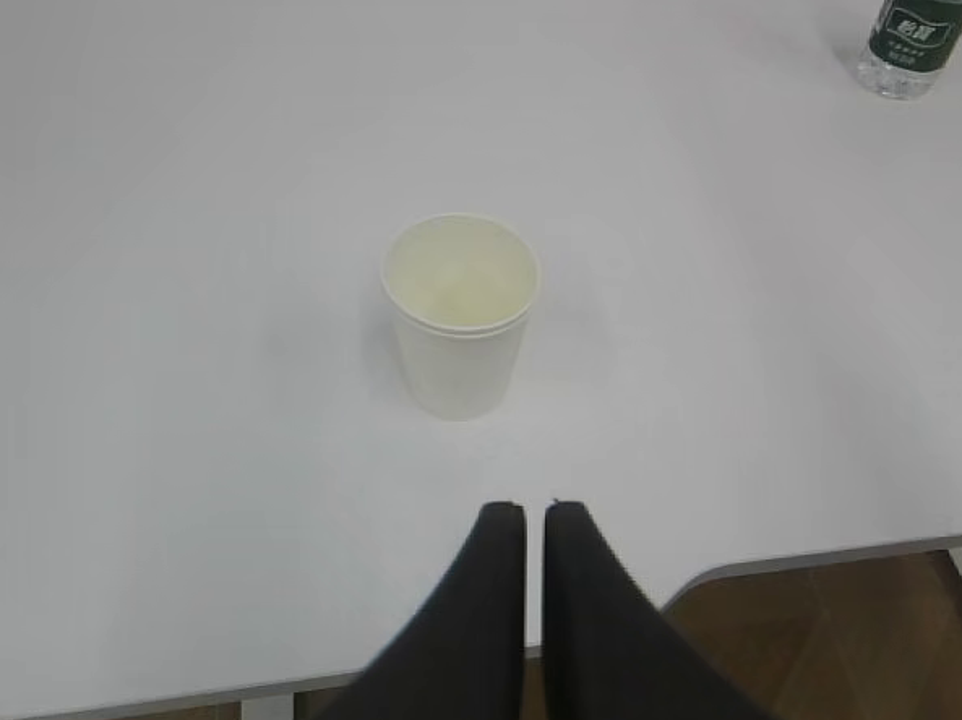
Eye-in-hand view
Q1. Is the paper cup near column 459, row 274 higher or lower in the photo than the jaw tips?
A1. In the photo, the paper cup near column 459, row 274 appears higher than the jaw tips.

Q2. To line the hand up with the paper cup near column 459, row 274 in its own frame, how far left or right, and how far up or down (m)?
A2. It's 0.034 meters to the left and 0.035 meters down in the gripper's frame.

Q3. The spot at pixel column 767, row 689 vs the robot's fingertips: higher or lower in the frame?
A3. The spot at pixel column 767, row 689 is lower in the frame.

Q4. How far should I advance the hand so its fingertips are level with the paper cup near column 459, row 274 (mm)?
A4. The paper cup near column 459, row 274 is 293 millimeters ahead.

